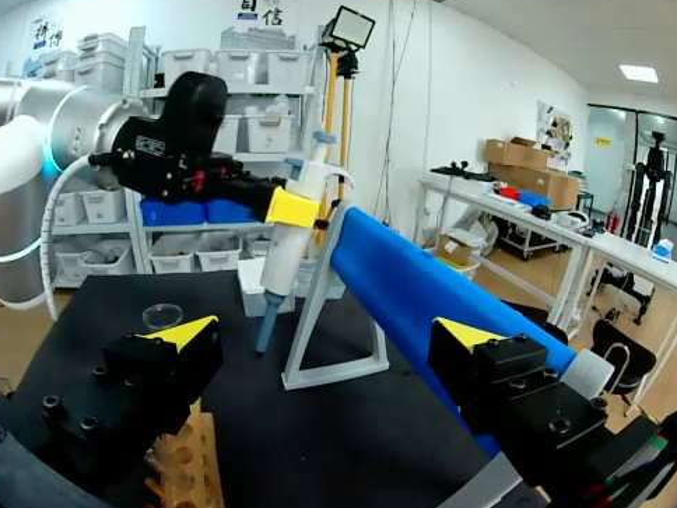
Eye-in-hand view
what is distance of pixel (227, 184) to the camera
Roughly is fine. About 21 centimetres
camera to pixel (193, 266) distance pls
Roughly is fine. About 181 centimetres
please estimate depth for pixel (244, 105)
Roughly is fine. About 182 centimetres
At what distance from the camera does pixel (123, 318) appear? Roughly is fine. About 47 centimetres
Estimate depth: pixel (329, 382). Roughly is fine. About 42 centimetres
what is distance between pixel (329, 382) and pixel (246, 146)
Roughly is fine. About 158 centimetres
